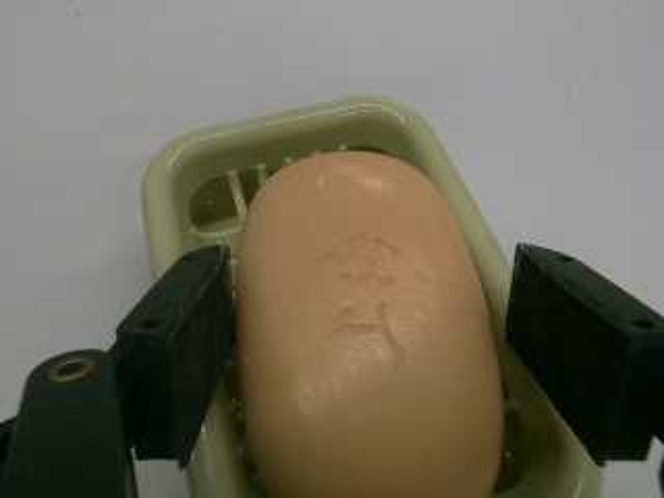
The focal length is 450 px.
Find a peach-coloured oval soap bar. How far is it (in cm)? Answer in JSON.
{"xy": [370, 384], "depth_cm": 7.3}
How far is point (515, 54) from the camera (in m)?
0.194
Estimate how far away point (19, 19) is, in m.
0.194
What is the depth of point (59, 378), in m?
0.062
